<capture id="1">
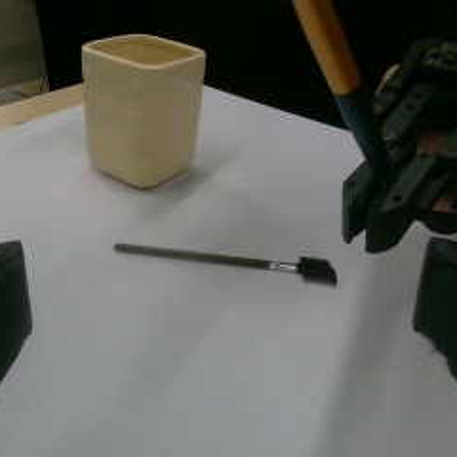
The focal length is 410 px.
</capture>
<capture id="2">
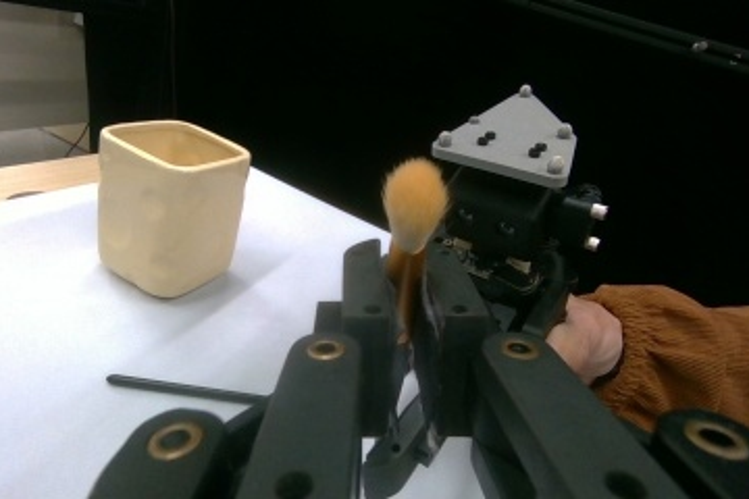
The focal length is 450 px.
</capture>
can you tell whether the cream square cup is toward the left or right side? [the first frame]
Left
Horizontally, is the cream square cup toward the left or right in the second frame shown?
Left
